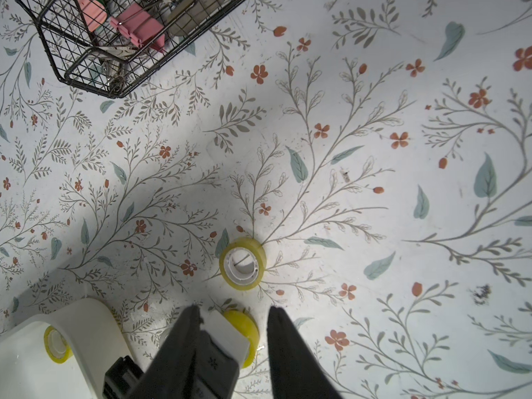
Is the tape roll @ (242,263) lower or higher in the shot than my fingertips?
higher
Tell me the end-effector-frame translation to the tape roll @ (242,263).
right: 0.5 centimetres, then down: 9.2 centimetres, then forward: 12.5 centimetres
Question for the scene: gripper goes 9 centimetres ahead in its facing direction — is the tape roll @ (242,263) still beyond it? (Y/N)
Y
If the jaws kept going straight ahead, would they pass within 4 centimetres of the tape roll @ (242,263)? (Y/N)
N
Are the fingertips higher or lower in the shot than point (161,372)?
higher
